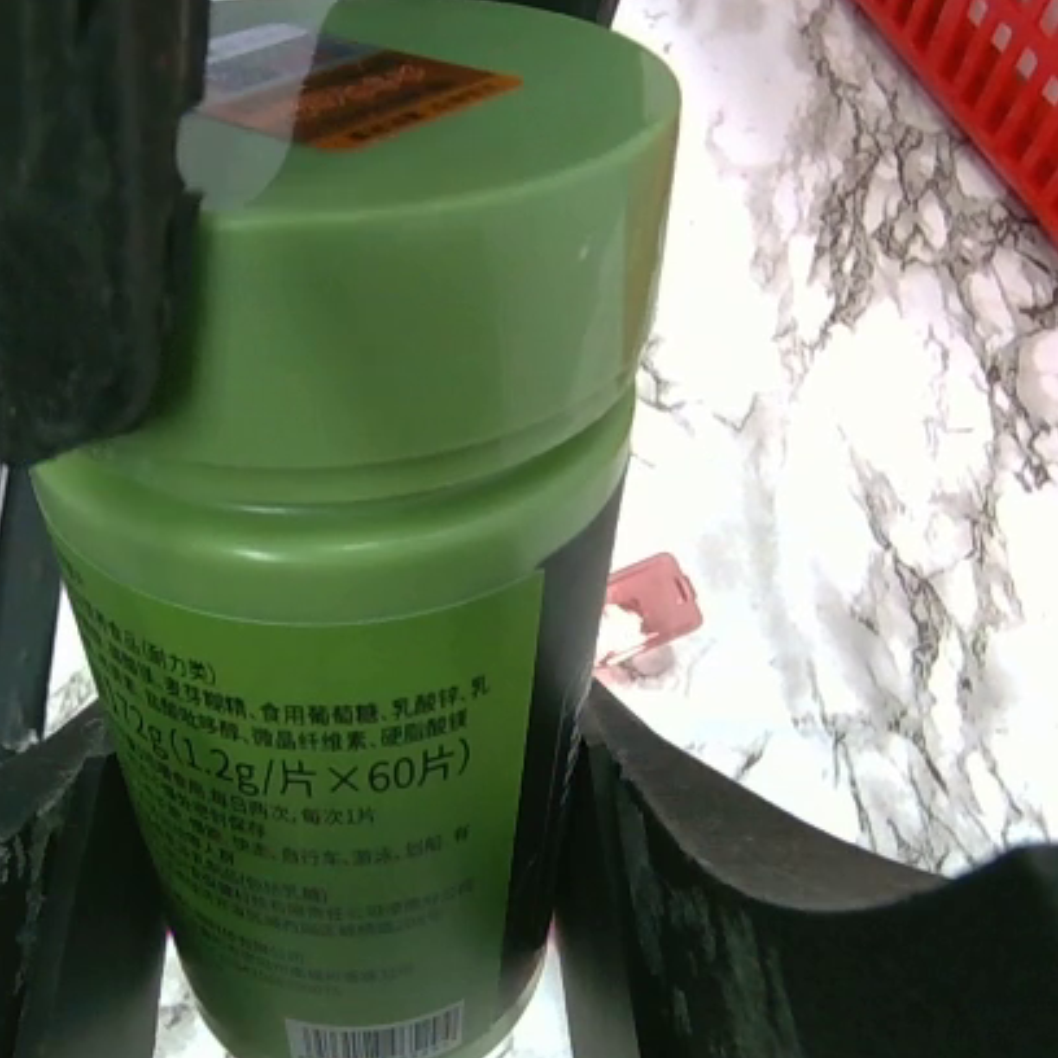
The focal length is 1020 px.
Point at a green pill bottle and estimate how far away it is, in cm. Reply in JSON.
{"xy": [338, 561], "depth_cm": 6.9}
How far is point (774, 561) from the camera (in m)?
0.36
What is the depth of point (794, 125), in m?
0.42
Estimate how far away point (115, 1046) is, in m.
0.11
